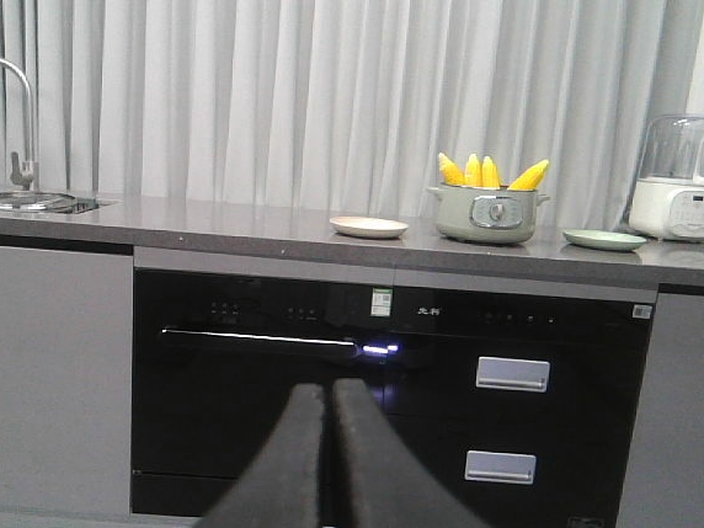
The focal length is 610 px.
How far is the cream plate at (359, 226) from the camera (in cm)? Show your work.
True size ≈ 17.8 cm
Edges: (330, 223), (405, 232)
Apparent size = √((405 − 330)² + (232 − 223)²) = 76 px
Distance from the camera = focal length × true size / apparent size = 610 × 17.8 / 76 = 142.9 cm
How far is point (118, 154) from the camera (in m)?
1.923
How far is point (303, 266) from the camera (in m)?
1.339
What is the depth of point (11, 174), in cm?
188.2
